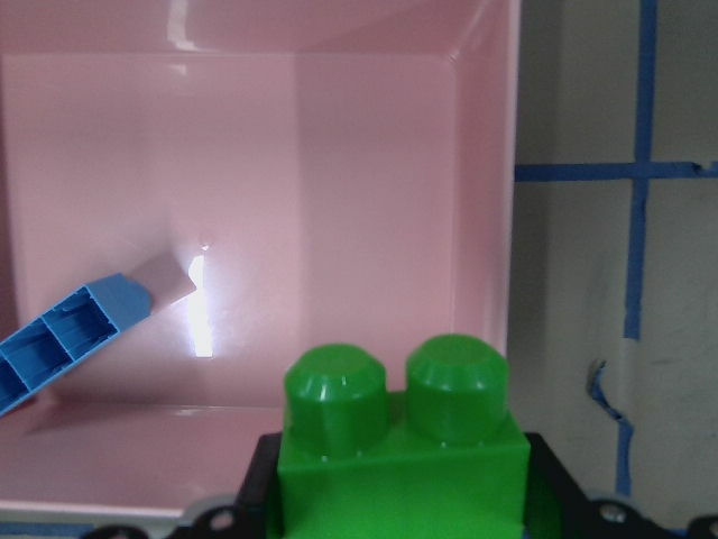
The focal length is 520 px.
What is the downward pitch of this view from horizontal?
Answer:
82 degrees
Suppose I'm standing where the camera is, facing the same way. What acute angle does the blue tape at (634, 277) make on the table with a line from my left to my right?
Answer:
90 degrees
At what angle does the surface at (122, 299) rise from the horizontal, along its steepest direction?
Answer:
87 degrees
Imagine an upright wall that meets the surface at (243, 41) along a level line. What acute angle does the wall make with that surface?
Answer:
6 degrees
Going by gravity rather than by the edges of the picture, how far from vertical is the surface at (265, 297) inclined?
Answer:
89 degrees
